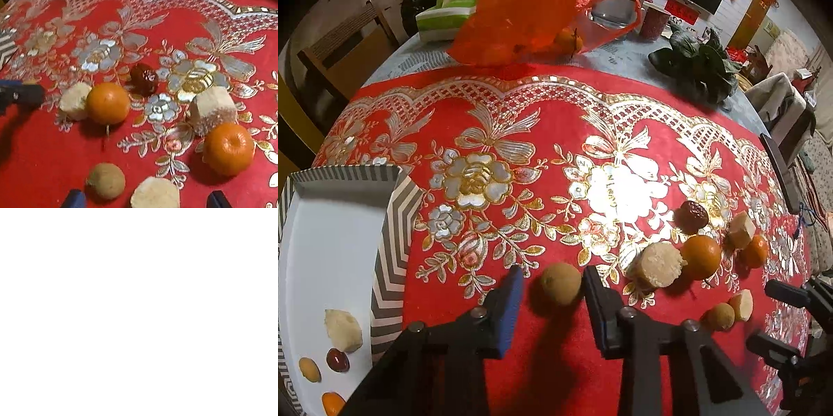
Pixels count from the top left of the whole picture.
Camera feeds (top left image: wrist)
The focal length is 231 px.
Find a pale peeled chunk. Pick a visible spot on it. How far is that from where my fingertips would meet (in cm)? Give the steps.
Where the fingertips would meet: pixel (146, 197), depth ~ 12.9 cm
Pale peeled chunk: pixel (155, 200), depth ~ 13.6 cm
Forward = object depth - fingertip depth = 13.6 - 12.9 = 0.7 cm
Right of the fingertips ~ 0.5 cm
Down from the fingertips ~ 0.4 cm
Total distance = sqrt(forward**2 + right**2 + down**2) = sqrt(0.7**2 + 0.5**2 + 0.4**2) = 0.9 cm
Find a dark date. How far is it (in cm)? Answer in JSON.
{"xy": [144, 77], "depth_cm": 18.0}
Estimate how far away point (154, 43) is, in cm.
21.4
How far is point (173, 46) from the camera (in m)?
0.206
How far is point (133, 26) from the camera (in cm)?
23.4
